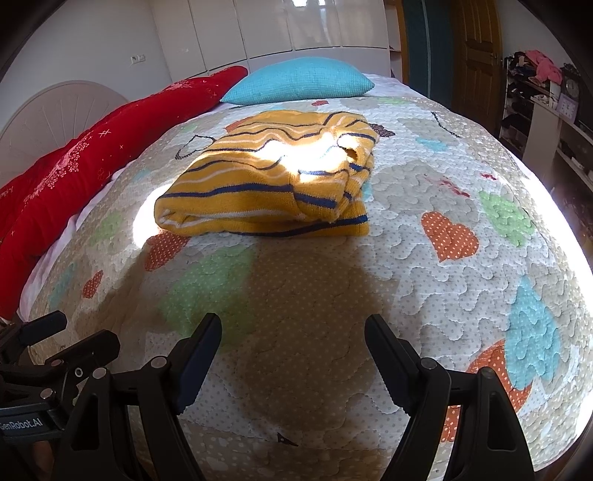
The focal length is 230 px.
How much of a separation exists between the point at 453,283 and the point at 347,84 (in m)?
0.59

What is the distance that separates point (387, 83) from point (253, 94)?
0.63m

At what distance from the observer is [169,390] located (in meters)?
0.06

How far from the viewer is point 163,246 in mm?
223

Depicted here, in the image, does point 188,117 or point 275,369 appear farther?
point 188,117

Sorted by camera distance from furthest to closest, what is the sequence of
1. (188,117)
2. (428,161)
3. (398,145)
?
(188,117) > (398,145) > (428,161)

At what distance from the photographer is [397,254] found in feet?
0.55

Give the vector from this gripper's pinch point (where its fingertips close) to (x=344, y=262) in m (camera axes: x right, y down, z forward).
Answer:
(0.038, -0.031, 0.041)

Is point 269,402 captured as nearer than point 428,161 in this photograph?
Yes

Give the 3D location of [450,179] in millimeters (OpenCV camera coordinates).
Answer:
(192, -92, 217)

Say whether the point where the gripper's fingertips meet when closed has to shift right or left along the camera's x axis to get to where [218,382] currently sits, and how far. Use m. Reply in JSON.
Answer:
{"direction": "left", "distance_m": 0.049}

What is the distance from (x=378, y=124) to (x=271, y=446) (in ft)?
1.57

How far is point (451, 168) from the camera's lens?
9.09 inches

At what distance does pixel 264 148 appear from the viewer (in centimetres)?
20.7

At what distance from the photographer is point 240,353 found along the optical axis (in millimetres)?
136

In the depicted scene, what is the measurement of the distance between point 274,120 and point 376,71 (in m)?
2.00

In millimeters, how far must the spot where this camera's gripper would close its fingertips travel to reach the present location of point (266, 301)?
35

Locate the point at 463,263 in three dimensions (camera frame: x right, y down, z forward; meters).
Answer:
(0.138, 0.007, 0.146)

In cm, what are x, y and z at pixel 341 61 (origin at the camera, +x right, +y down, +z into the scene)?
(14.4, -57.4, 48.3)

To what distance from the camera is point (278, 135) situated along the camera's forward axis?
220 millimetres

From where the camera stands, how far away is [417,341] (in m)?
0.12

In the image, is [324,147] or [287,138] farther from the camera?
[287,138]

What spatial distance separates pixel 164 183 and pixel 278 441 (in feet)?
1.31

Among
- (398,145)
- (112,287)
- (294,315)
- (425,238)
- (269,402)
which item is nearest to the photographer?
(269,402)

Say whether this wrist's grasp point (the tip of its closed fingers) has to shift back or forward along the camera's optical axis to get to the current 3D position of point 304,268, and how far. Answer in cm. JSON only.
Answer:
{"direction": "forward", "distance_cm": 4.3}

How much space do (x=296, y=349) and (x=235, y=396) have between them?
50mm

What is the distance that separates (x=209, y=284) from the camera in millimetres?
175
